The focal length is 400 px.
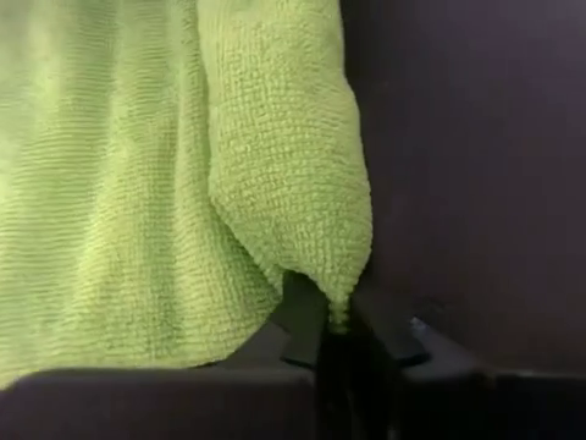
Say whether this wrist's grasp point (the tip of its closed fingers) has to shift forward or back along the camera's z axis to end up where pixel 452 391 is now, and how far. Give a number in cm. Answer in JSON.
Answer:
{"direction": "back", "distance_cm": 6.3}

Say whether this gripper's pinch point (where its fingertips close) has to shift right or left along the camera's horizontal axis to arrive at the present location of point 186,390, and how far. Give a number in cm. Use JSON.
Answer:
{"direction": "left", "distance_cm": 2.0}

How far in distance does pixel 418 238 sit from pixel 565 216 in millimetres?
43

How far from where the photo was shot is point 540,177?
0.120m

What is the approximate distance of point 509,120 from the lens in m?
0.127

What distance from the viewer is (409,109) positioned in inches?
5.36

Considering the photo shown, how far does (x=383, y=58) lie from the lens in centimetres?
14.4

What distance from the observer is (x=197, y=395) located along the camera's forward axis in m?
0.035

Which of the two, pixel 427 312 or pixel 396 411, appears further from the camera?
pixel 427 312

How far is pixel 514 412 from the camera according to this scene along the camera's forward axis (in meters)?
0.035

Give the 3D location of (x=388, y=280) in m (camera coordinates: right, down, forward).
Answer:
(0.029, 0.018, 0.120)

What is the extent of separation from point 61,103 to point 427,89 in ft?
0.438

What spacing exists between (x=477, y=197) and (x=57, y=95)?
6.05 inches

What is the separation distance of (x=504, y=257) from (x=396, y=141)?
5.0 centimetres

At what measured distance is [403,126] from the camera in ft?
0.443

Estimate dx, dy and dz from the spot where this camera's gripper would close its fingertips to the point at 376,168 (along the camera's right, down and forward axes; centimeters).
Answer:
(1.7, -3.8, 2.4)

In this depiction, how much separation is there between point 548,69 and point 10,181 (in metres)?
0.187

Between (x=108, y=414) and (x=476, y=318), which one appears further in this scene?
(x=476, y=318)

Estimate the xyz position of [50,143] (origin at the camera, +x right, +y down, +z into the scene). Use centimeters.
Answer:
(-8.7, -2.7, 14.2)

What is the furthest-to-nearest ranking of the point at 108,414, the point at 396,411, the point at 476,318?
1. the point at 476,318
2. the point at 396,411
3. the point at 108,414

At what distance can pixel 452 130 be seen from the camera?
0.428ft

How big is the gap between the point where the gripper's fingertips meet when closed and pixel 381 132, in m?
0.060

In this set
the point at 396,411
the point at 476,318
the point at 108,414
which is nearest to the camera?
the point at 108,414

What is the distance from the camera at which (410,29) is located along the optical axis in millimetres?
145

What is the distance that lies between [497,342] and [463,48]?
0.323 feet

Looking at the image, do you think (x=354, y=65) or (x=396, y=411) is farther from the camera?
(x=354, y=65)

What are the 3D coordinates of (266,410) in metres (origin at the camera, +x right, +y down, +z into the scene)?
(-0.002, 0.017, 0.035)
